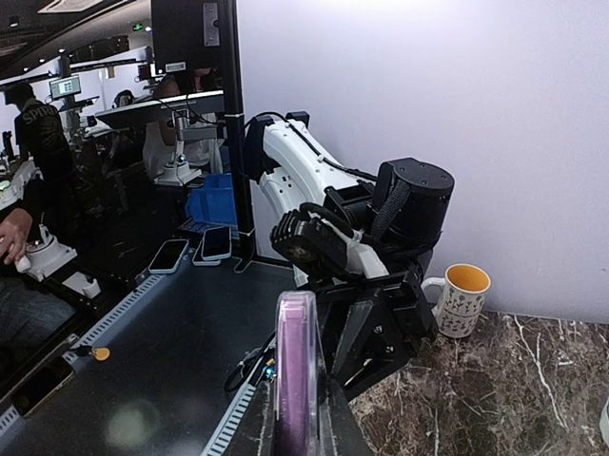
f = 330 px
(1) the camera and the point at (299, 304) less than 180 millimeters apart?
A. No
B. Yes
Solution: B
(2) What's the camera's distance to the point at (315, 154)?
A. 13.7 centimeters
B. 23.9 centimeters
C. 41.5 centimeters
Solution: C
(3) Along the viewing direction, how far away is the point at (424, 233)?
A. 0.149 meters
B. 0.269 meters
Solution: B
